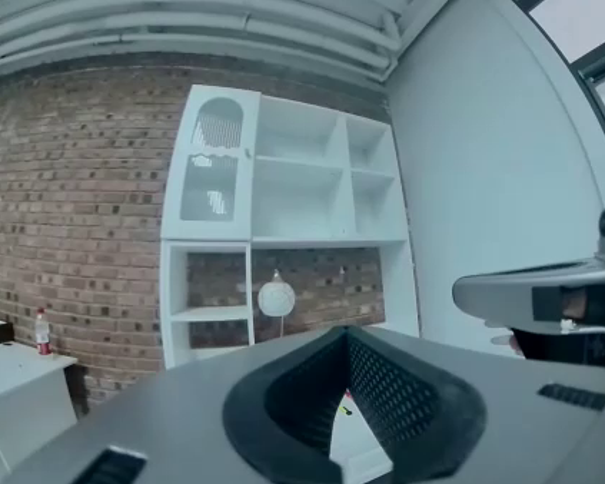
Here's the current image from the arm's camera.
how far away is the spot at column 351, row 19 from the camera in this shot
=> 43.1 inches
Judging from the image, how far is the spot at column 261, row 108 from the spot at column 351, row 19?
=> 45.7 inches
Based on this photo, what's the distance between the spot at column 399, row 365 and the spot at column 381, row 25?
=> 80.0 inches
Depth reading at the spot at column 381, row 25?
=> 43.1 inches
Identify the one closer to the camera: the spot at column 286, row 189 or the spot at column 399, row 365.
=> the spot at column 399, row 365
